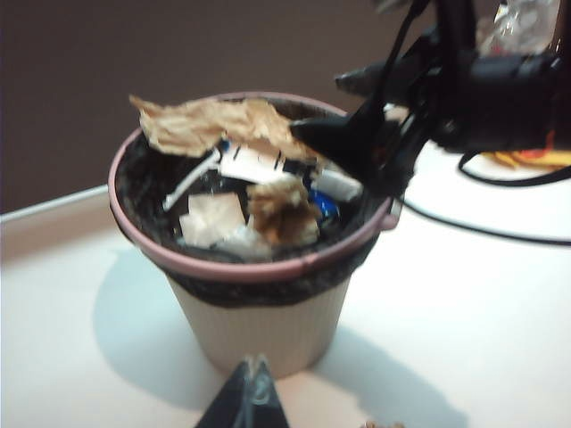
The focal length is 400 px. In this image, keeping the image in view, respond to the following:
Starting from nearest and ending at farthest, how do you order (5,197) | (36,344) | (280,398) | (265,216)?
(265,216) → (280,398) → (36,344) → (5,197)

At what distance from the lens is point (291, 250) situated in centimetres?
31.6

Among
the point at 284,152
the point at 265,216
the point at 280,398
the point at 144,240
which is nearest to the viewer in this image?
the point at 144,240

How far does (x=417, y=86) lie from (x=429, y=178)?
0.525m

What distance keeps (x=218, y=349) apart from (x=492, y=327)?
359 mm

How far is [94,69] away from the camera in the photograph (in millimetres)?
568

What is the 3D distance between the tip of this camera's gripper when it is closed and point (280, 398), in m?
0.416

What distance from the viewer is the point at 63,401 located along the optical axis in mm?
470

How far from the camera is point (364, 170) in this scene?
0.844ft

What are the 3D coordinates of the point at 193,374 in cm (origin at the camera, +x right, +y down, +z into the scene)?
(-12.1, 19.4, 49.3)

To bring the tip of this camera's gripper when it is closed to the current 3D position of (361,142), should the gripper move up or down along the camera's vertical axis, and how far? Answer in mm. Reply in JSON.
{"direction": "up", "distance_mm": 83}

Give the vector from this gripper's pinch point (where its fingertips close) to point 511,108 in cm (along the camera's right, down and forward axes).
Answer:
(13.2, -9.8, 13.4)

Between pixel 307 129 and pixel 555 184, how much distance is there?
666 millimetres

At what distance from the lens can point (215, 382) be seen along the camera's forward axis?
0.486 meters

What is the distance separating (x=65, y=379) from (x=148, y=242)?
30.8 centimetres

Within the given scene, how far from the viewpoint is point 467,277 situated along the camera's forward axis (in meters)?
0.597

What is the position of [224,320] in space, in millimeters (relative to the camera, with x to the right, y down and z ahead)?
(-63, 96, 369)

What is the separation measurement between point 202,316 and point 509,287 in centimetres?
44.4

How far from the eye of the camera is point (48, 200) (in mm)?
667

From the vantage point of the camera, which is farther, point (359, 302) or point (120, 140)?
point (120, 140)

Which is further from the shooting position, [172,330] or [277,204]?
[172,330]

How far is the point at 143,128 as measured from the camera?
15.10 inches

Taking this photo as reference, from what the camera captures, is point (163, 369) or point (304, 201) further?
point (163, 369)

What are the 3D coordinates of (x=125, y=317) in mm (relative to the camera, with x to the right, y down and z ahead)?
(-226, 139, 548)

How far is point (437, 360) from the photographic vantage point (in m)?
0.505

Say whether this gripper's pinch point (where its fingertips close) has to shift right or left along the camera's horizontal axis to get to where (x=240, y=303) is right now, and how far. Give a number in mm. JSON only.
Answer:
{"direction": "left", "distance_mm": 30}

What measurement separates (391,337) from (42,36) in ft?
1.932
